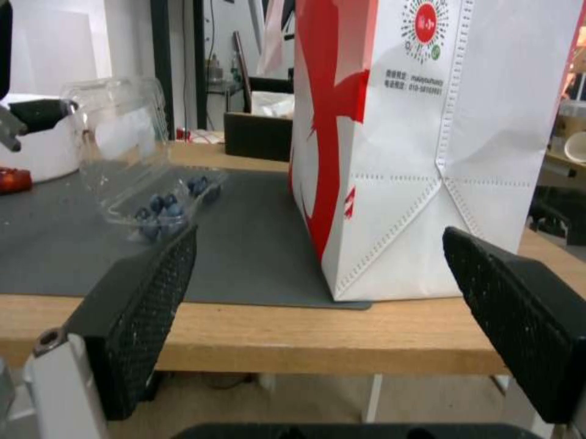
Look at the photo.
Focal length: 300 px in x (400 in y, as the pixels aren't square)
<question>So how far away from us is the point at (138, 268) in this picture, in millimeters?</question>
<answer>About 86 mm.</answer>
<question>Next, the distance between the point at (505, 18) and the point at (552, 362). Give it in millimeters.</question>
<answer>Close to 255 mm.</answer>
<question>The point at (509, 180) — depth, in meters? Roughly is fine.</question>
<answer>Around 0.28 m.</answer>
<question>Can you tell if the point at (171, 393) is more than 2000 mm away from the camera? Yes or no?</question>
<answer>no</answer>
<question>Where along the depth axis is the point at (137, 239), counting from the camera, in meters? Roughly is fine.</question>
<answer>I'd say 0.36 m.</answer>
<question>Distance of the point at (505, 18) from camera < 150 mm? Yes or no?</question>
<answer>no</answer>
